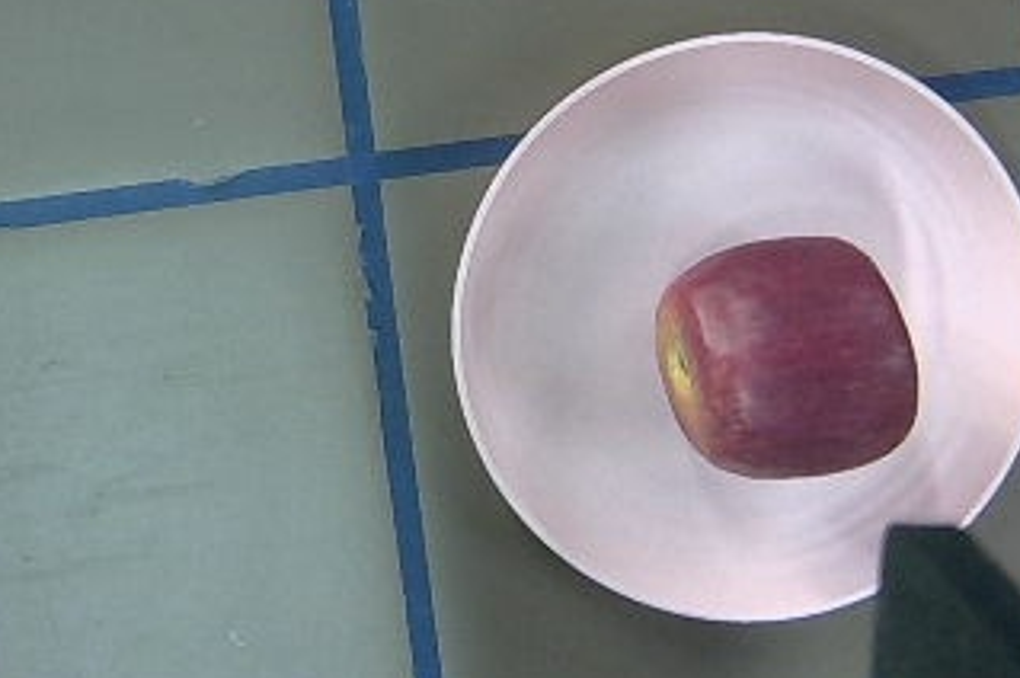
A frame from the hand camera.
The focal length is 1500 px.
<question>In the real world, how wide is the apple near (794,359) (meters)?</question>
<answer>0.077 meters</answer>
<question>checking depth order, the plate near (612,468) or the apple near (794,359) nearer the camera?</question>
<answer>the apple</answer>
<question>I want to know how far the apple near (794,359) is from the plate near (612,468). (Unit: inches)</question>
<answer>3.8 inches</answer>
